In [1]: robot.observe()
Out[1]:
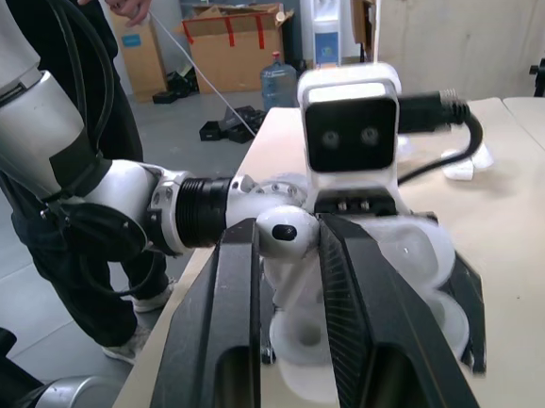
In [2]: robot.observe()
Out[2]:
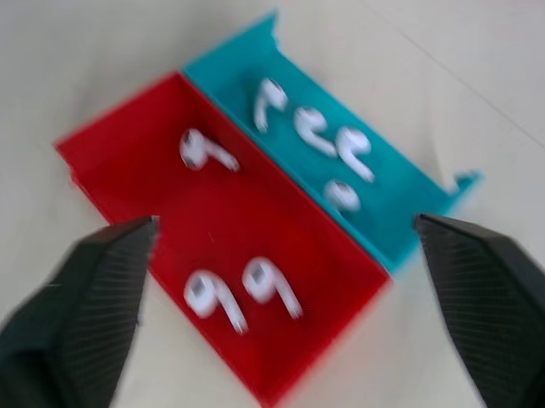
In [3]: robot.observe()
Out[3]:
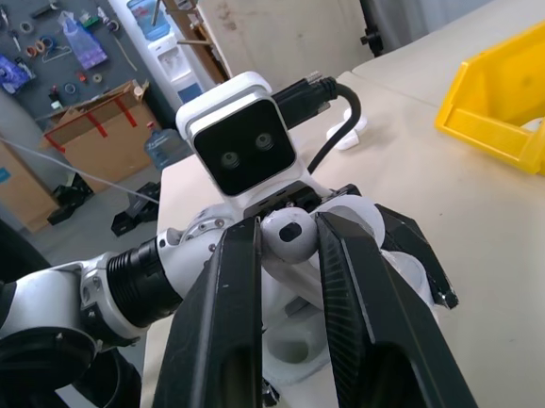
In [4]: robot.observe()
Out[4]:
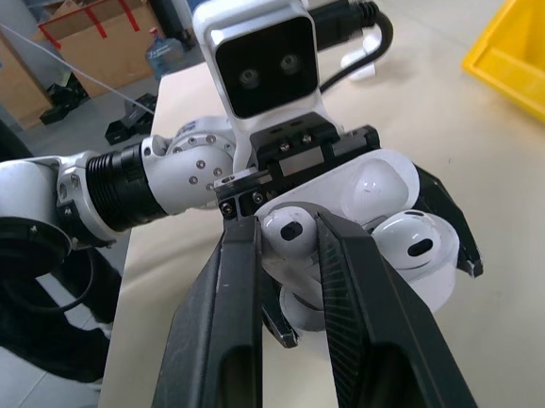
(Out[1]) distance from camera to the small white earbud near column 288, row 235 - 10 cm
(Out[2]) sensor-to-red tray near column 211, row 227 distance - 22 cm
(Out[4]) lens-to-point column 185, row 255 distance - 32 cm
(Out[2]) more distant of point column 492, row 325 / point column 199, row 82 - point column 199, row 82
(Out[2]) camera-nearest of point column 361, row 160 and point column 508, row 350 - point column 508, row 350
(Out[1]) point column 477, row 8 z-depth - 87 cm
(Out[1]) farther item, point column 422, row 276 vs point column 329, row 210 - point column 329, row 210
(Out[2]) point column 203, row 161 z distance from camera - 24 cm
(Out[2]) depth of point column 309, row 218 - 21 cm
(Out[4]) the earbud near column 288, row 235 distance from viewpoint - 10 cm
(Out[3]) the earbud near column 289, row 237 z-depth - 10 cm
